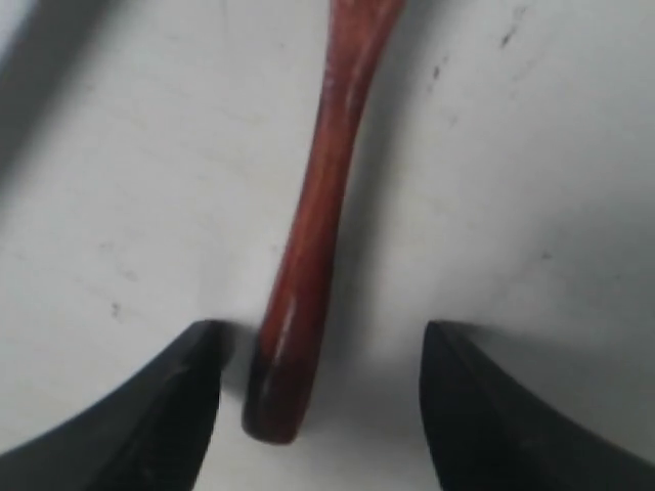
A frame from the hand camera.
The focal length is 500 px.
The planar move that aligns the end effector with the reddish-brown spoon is eight millimetres left and eight millimetres up.
